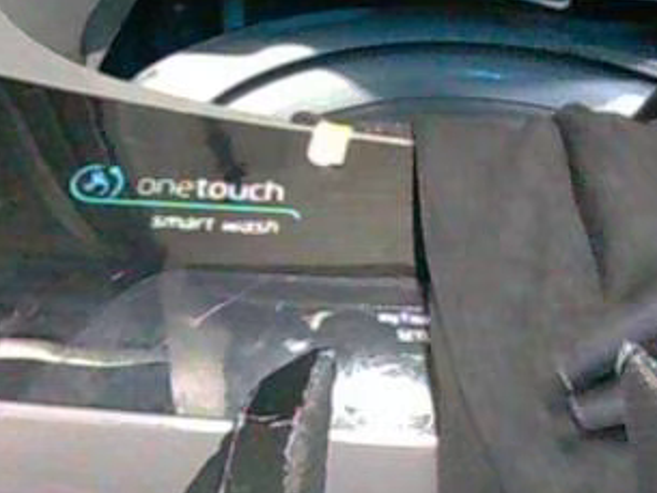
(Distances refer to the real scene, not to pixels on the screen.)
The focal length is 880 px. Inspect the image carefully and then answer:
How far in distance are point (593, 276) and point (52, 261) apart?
0.11 m

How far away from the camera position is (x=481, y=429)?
155mm

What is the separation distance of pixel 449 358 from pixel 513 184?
0.05m

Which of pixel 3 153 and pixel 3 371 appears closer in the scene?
pixel 3 371

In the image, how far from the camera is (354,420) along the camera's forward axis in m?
0.16

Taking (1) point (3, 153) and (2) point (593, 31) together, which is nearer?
(1) point (3, 153)

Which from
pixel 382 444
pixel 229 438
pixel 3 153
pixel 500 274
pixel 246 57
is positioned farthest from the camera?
pixel 246 57

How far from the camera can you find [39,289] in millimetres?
177

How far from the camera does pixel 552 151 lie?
0.661ft

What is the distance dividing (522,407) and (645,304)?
3.3 cm

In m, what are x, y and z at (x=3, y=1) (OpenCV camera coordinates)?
(-0.097, -0.073, 0.268)

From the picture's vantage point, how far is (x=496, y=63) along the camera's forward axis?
0.52 m

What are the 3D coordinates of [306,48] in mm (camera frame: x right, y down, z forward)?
(-11, -112, 498)

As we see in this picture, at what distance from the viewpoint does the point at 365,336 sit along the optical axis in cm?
17.1

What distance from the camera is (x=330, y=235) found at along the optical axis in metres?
0.19

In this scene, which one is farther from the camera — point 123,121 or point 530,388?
point 123,121

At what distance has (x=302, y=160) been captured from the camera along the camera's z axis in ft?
0.67

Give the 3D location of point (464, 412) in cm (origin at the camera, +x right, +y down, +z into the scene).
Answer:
(2.5, 3.0, 15.8)

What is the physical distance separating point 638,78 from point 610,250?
37.1 cm

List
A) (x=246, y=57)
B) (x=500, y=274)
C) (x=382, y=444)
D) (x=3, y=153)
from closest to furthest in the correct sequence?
(x=382, y=444) < (x=500, y=274) < (x=3, y=153) < (x=246, y=57)

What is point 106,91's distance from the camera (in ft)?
0.72

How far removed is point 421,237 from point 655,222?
0.160ft

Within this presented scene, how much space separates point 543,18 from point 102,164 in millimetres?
376
